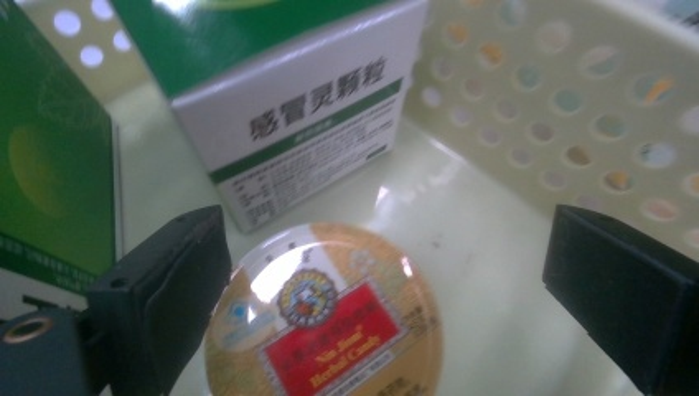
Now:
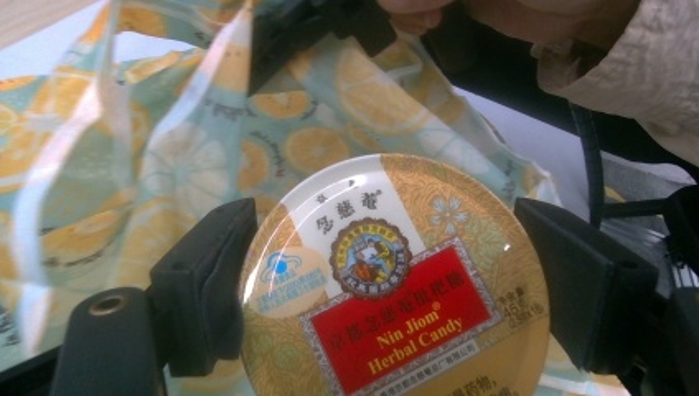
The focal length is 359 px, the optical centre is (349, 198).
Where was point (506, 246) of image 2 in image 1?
moved
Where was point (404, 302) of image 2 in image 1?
moved
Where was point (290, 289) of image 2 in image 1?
moved
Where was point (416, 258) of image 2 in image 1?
moved
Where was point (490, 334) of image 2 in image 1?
moved
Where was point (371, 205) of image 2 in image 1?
moved
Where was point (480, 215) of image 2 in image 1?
moved
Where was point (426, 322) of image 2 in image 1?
moved
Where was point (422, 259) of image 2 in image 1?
moved
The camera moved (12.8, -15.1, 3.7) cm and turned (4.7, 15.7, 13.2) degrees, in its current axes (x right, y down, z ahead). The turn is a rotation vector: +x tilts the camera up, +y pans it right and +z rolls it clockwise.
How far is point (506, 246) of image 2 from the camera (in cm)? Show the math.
Match in image 1: it moved, so can't triangulate
Depth by eye: about 6.9 cm
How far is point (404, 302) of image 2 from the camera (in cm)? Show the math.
Match in image 1: it moved, so can't triangulate
Depth by eye: about 6.7 cm
